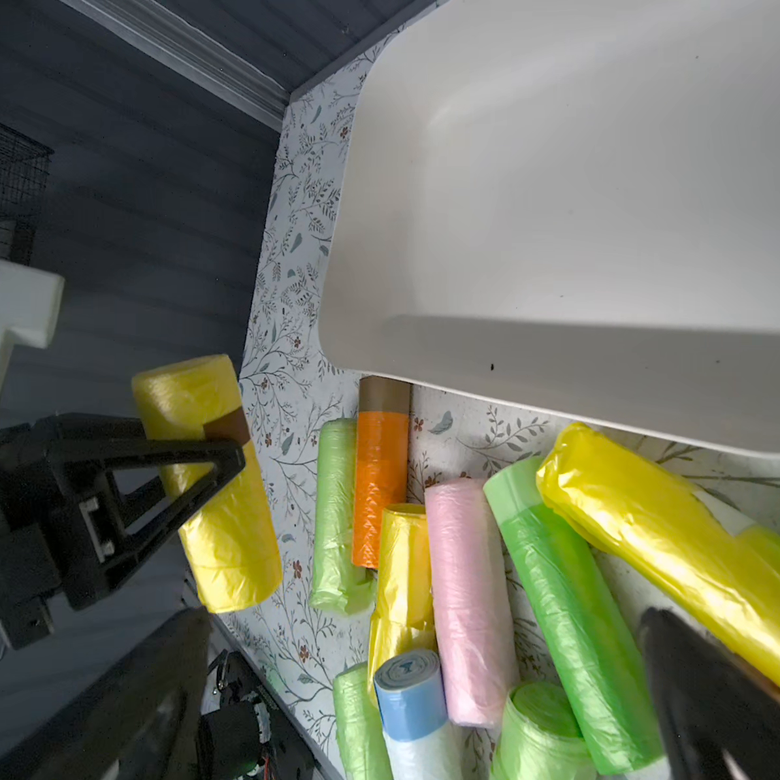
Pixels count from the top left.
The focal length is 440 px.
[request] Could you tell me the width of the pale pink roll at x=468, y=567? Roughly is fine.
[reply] 5 centimeters
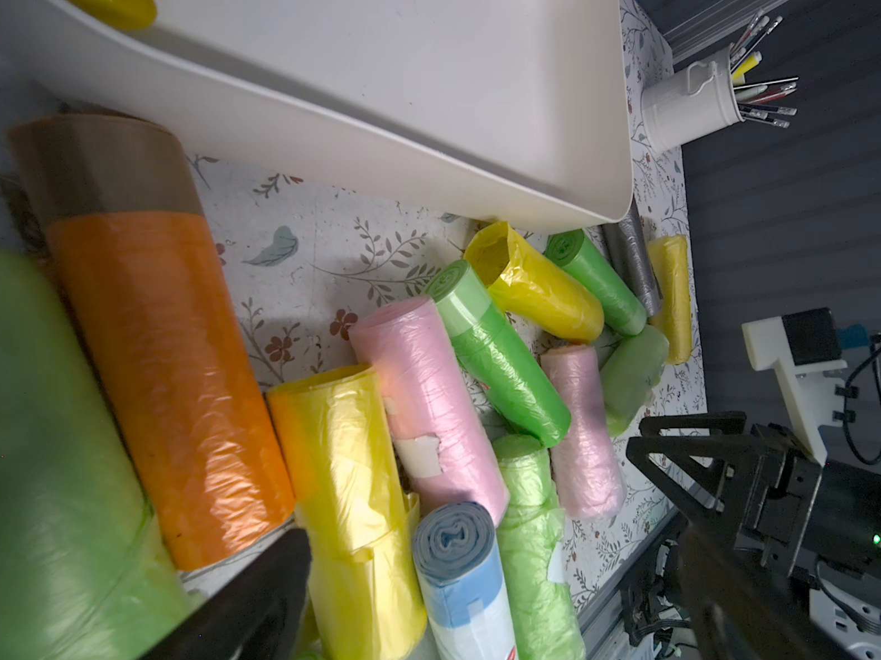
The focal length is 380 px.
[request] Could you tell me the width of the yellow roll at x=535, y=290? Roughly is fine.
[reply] 5 centimeters
